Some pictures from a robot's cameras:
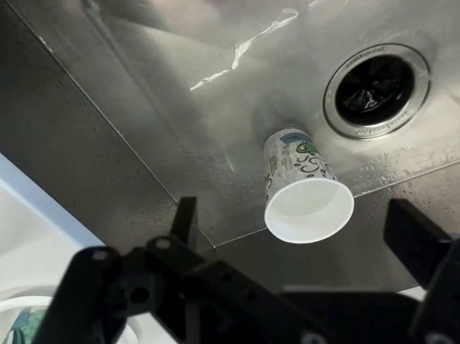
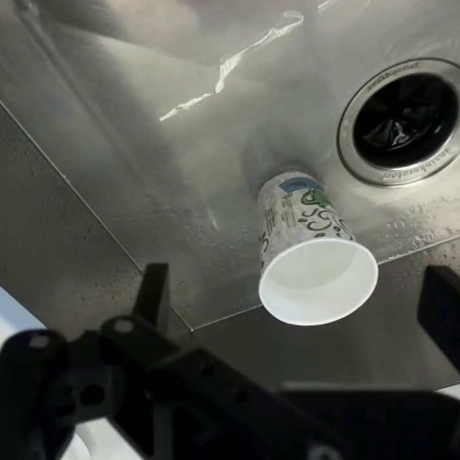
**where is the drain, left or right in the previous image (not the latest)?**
right

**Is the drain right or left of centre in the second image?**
right

